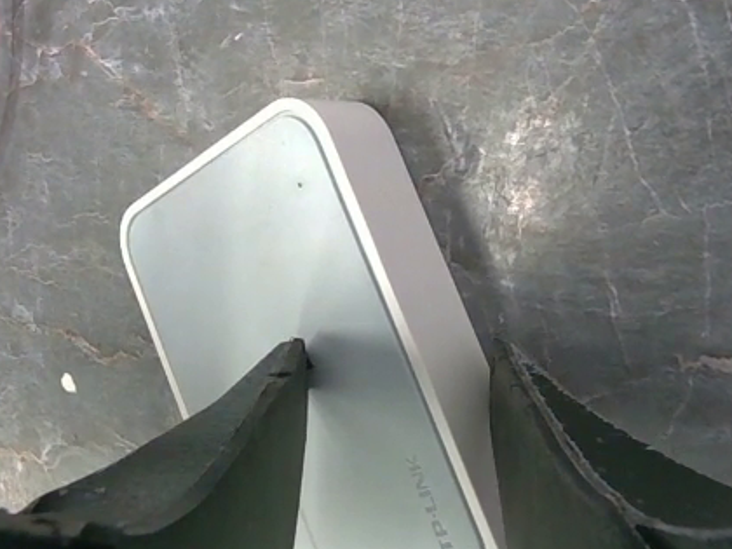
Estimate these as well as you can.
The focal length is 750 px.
Give me the depth of the spot at pixel (515, 272).
a. 324 millimeters
b. 148 millimeters
Answer: b. 148 millimeters
The spot at pixel (424, 161) — depth?
a. 334 millimeters
b. 73 millimeters
c. 156 millimeters
d. 712 millimeters
Answer: c. 156 millimeters
Now find how far the spot at pixel (60, 305) is from the spot at pixel (211, 351).
a. 93 millimeters
b. 55 millimeters
Answer: a. 93 millimeters
Judging from the image, how far is the spot at pixel (150, 318) from the spot at pixel (424, 161)?
a. 163 millimeters
b. 76 millimeters
c. 35 millimeters
d. 17 millimeters
Answer: b. 76 millimeters
